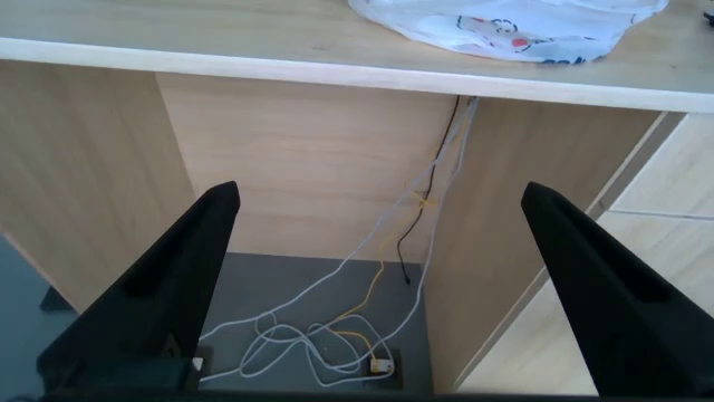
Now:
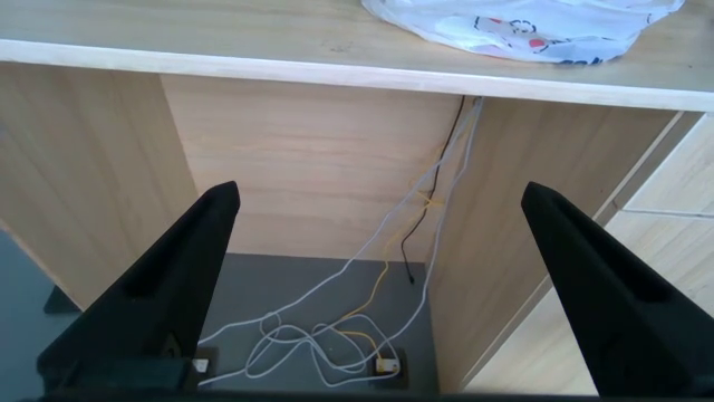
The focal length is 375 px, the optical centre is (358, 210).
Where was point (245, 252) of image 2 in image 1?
[243, 252]
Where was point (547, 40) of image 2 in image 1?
[529, 40]
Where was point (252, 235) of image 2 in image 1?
[250, 234]
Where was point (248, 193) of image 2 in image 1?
[246, 193]
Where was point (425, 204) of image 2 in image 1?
[420, 205]
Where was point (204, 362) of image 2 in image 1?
[199, 360]
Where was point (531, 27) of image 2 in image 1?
[512, 26]
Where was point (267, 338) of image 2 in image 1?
[262, 338]
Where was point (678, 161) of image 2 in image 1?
[663, 161]
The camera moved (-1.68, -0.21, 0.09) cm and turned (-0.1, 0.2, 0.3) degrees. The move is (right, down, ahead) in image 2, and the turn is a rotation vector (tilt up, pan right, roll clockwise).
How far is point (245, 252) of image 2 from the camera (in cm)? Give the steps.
In image 1: (243, 252)
Lens distortion: small
Corrected for the turn = (243, 252) rotated by (0.1, -0.2, -0.3) degrees = (242, 252)
Parallax in x = 242 − 245 = -3 px, too small to triangulate
Estimated depth ≈ 133.6 cm
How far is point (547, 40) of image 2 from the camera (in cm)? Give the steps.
In image 1: (529, 40)
Lens distortion: small
Corrected for the turn = (529, 40) rotated by (0.1, -0.2, -0.3) degrees = (527, 39)
Parallax in x = 527 − 547 = -20 px
Pixels from centre = 527 − 358 = 169 px
Depth = (focal length × move right − pixels from centre × move ahead) ÷ parallax = (375 × (-1.68) − 169 × 0.09) ÷ (-20) = (-630 − 15.21) ÷ (-20) = -645.21 ÷ (-20) = 32.3 cm
